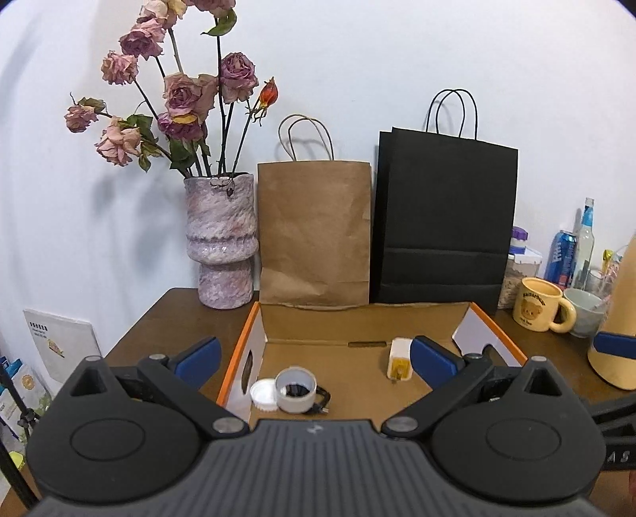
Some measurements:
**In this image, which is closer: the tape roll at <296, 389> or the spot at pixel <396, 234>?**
the tape roll at <296, 389>

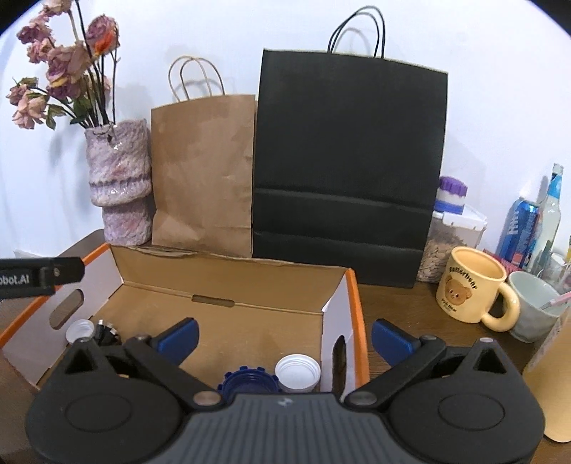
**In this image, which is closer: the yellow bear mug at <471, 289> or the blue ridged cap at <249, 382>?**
the blue ridged cap

